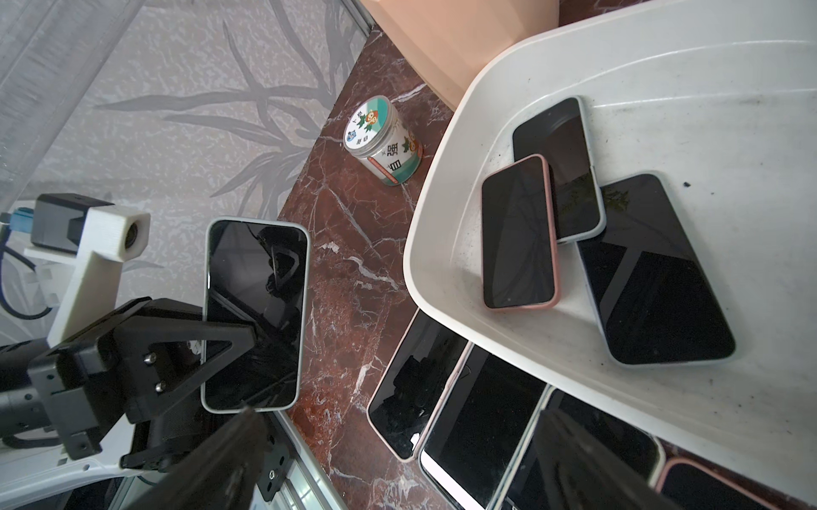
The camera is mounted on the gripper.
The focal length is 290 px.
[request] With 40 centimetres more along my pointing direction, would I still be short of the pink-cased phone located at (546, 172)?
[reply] no
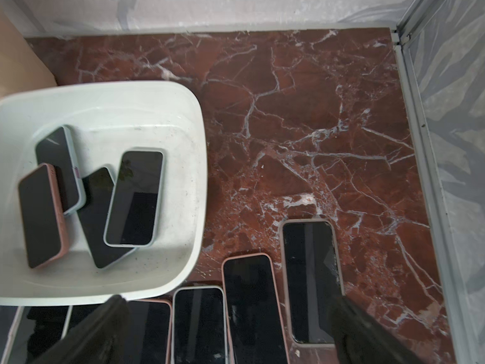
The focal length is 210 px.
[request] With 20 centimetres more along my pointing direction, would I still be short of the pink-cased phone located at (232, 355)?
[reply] no
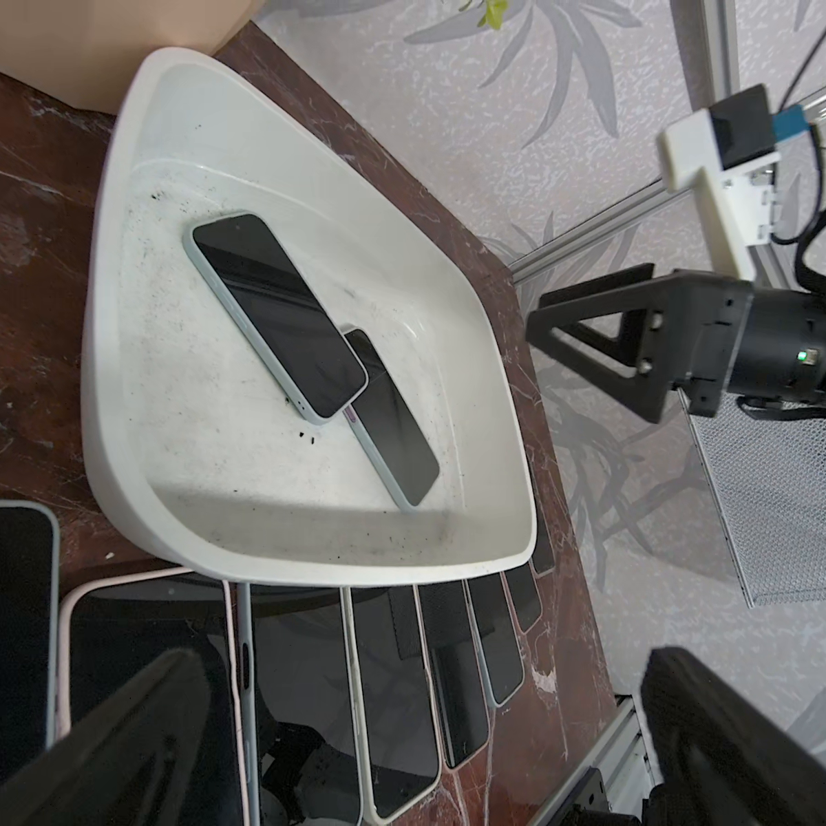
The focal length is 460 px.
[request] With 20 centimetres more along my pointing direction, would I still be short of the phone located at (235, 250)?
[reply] yes
